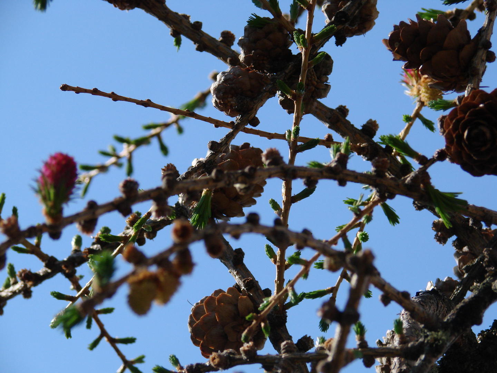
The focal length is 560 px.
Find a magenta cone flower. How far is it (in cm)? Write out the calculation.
Position in the image: (56, 185)
Endpoints: (48, 223), (62, 153)
Span in the image = sqrt((62 - 48)^2 + (223 - 153)^2) = 71 px
Real span ≈ 1.7 cm
Distance = focal length * real span / span in the image = 560 * 1.7 / 71 = 13.4 cm
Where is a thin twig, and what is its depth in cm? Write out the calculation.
Position in the image: (142, 103)
Endpoints: (61, 85), (225, 123)
Span in the image = sqrt((225 - 61)^2 + (123 - 85)^2) = 168 px
Real span ≈ 6.1 cm
Distance = focal length * real span / span in the image = 560 * 6.1 / 168 = 20.3 cm
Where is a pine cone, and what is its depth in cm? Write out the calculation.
Position in the image: (435, 50)
Endpoints: (392, 31), (468, 65)
Span in the image = sqrt((468 - 392)^2 + (65 - 31)^2) = 83 px
Real span ≈ 3.0 cm
Distance = focal length * real span / span in the image = 560 * 3.0 / 83 = 20.2 cm
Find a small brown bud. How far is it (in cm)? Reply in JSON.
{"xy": [88, 222], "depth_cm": 13.9}
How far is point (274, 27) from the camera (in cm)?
22.3
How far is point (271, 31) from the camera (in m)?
0.22
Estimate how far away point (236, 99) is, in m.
0.21
